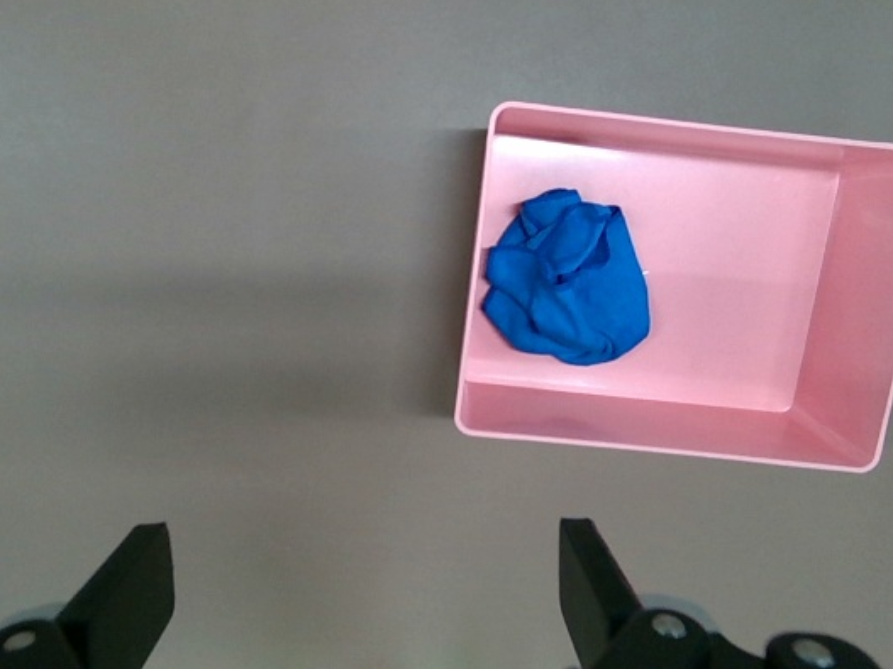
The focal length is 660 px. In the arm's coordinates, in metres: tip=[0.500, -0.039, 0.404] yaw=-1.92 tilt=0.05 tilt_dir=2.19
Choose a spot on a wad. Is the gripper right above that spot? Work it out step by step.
Wad: pixel (565, 297)
Spot straight below the gripper: (404, 289)
Error right in the image ~ 0.134 m
Error up in the image ~ -0.003 m
Image right, in the arm's axes = (cos(yaw), sin(yaw)) = (cos(-1.92), sin(-1.92)) = (-0.342, -0.940)
Image up, in the arm's axes = (-sin(yaw), cos(yaw)) = (0.940, -0.342)
Move = error right * image right + error up * image up = 0.134 * (-0.342, -0.940) + (-0.003) * (0.940, -0.342) = (-0.049, -0.125) m
Goal = tip + move = (0.500, -0.039) + (-0.049, -0.125) = (0.451, -0.164) m
Distance to move = sqrt((-0.049)**2 + (-0.125)**2) = 0.134 m
Lined up (within 0.02 m)? 0.134 >= 0.02, so no
